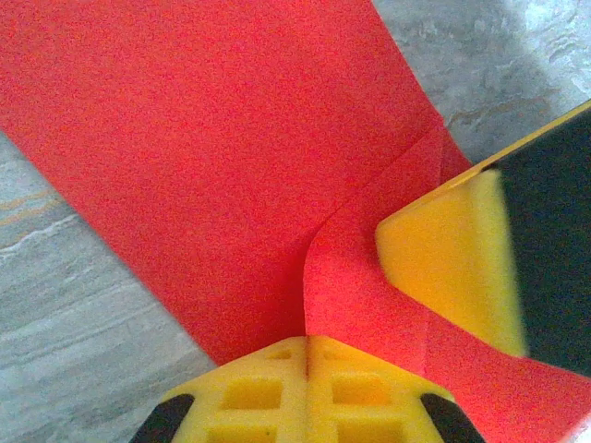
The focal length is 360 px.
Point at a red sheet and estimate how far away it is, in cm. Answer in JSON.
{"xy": [206, 129], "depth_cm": 8.6}
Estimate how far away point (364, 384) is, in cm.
7.1
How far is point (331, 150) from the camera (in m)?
0.098
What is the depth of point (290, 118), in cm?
9.4
